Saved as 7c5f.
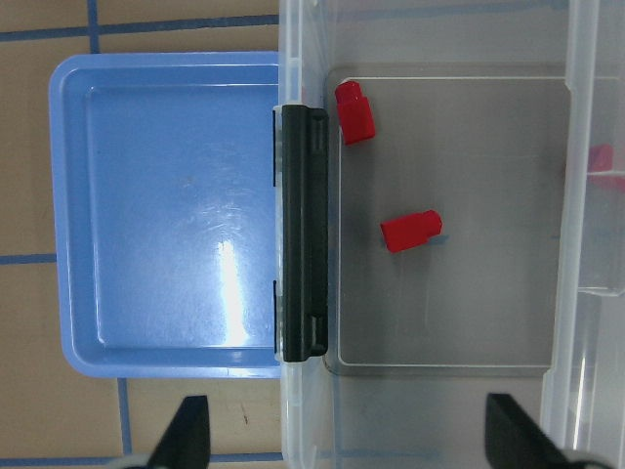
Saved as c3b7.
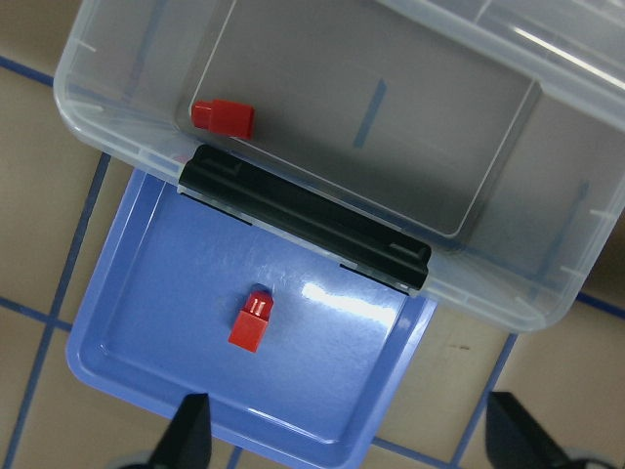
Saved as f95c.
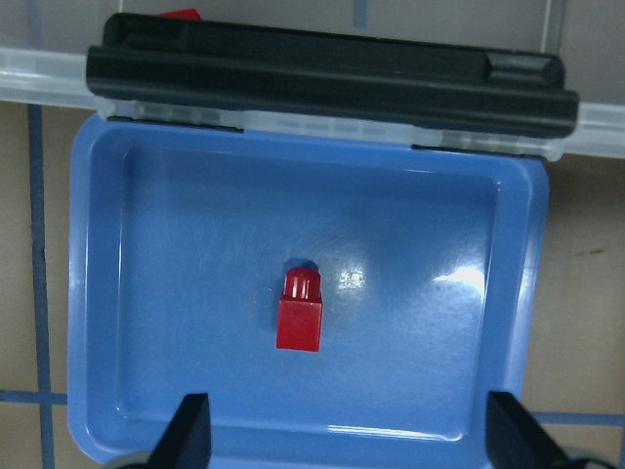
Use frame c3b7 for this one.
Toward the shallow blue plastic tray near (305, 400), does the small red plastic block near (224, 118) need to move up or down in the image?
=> down
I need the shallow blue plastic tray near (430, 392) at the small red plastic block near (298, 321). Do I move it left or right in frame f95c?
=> left
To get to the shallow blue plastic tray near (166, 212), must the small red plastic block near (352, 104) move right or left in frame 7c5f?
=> left
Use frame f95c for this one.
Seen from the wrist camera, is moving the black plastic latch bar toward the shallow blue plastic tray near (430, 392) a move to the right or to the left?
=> right
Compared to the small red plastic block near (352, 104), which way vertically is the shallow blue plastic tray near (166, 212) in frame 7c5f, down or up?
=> down
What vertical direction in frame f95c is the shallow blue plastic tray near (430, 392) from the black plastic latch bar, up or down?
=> down
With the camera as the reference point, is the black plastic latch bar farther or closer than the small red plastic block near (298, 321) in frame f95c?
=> closer
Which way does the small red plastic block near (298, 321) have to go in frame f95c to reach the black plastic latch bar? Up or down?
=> up
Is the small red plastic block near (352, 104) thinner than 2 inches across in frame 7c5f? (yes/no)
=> yes
